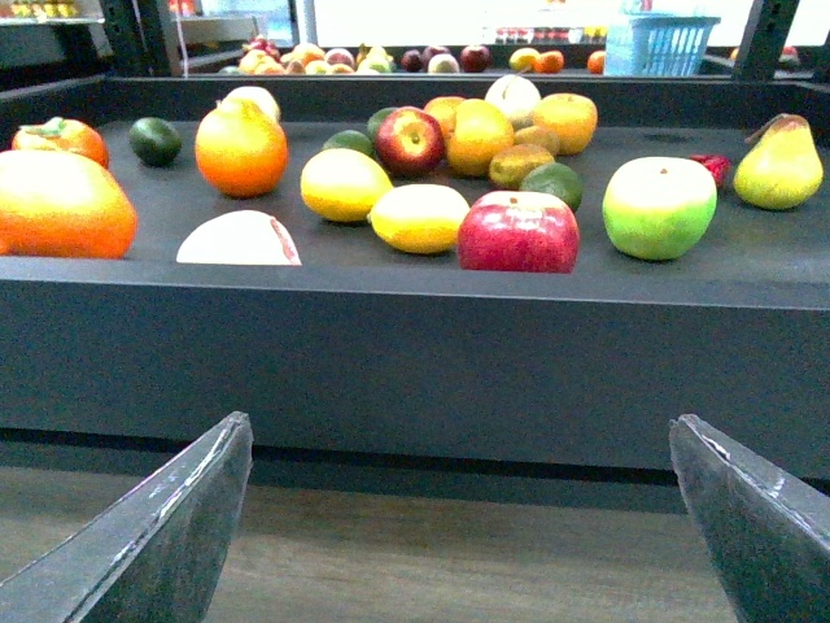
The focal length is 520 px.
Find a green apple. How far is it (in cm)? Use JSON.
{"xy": [658, 205], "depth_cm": 36.7}
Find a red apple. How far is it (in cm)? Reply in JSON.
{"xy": [519, 232], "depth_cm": 31.0}
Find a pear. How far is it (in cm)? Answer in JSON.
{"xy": [778, 166], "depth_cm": 48.3}
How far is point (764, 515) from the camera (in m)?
0.08
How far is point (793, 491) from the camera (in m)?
0.07
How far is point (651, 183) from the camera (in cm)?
37.3
